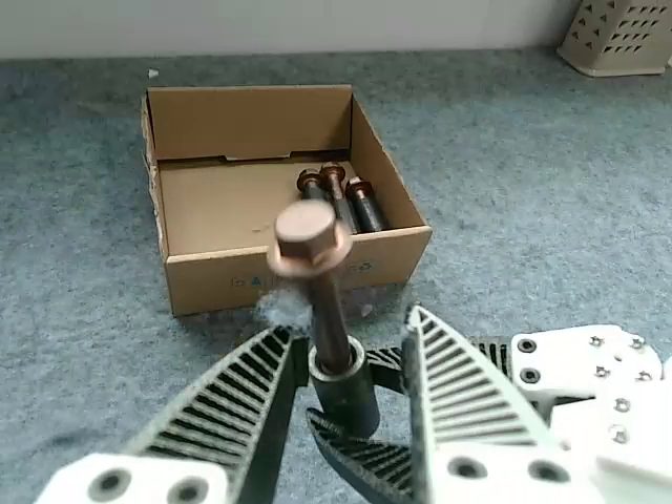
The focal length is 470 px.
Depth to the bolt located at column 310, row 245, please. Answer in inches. 3.9
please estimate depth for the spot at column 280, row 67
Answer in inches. 18.5
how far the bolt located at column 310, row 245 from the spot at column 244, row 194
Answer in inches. 10.0
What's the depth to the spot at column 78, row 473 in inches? 2.8
